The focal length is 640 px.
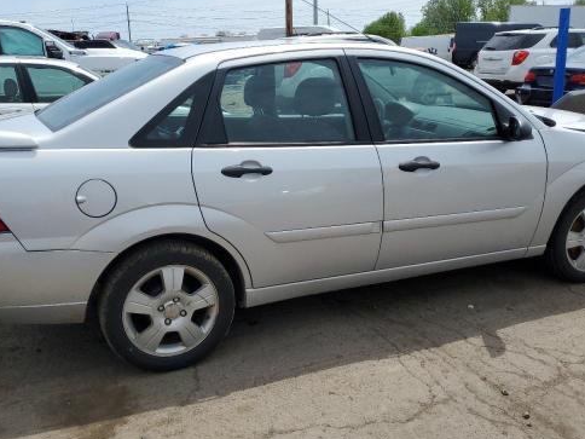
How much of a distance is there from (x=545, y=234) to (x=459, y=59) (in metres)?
23.8

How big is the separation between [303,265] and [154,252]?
0.83 metres

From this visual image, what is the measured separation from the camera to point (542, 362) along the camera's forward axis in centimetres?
344

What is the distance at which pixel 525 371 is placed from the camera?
335 cm

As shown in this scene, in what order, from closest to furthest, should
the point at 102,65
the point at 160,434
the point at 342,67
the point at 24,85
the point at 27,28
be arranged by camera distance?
the point at 160,434
the point at 342,67
the point at 24,85
the point at 27,28
the point at 102,65

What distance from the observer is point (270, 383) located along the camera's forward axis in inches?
127

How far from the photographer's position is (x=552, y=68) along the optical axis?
10620 mm

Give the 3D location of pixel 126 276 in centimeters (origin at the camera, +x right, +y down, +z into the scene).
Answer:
(-79, 27, 305)

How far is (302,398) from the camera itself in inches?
122

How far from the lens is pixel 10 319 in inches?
119

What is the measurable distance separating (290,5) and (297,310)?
77.7 ft

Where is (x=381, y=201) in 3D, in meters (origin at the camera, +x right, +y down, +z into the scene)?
(0.48, -0.10, 3.51)

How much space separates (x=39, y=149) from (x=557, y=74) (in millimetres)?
8585

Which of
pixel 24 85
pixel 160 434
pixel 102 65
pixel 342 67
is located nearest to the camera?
pixel 160 434

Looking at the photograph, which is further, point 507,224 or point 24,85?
point 24,85

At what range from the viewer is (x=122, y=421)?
2.92m

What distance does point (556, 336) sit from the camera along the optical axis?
3717 millimetres

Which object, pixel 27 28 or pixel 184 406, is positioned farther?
pixel 27 28

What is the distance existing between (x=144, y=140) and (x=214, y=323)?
1.00 metres

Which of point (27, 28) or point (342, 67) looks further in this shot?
point (27, 28)

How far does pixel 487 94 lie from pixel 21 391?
307cm

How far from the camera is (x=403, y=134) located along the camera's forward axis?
3.66m

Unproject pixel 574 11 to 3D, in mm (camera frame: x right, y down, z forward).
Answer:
(16857, -12422, 38764)
